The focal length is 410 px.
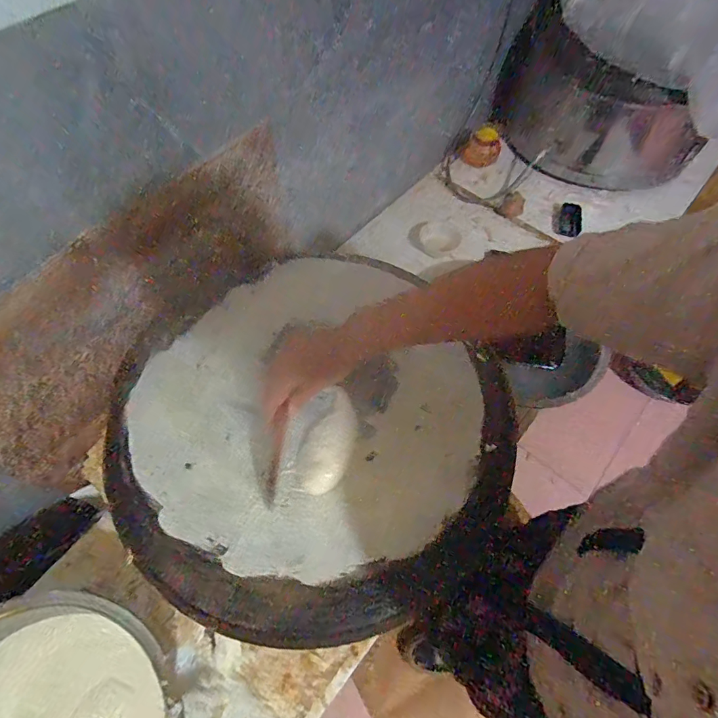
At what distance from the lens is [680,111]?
0.774 meters

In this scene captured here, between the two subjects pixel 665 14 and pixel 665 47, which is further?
pixel 665 47

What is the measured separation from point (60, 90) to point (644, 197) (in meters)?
1.168

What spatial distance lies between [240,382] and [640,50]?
78.7 centimetres

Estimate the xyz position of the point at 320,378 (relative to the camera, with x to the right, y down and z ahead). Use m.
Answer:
(-0.051, 0.026, 0.540)

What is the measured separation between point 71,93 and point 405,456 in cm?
59.1

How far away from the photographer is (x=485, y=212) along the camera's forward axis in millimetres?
978

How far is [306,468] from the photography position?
487 mm

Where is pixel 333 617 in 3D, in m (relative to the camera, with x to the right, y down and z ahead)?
(-0.028, 0.279, 0.437)

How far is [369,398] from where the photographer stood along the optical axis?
21.06 inches

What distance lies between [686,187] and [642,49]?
50.8cm

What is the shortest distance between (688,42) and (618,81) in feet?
0.384

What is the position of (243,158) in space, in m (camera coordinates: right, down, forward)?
(-0.186, -0.324, 0.654)

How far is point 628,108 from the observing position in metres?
0.790

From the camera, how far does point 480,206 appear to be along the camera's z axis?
98.8 cm

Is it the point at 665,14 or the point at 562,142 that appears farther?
the point at 562,142

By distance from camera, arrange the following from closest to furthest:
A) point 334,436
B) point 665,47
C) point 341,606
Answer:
point 341,606 → point 334,436 → point 665,47

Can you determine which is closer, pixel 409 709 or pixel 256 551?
pixel 256 551

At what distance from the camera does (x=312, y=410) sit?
519 millimetres

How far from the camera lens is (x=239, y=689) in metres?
0.607

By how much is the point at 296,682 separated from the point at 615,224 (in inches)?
46.19

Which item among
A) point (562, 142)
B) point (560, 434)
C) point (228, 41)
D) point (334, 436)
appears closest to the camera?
point (334, 436)

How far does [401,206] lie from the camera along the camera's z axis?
38.68 inches
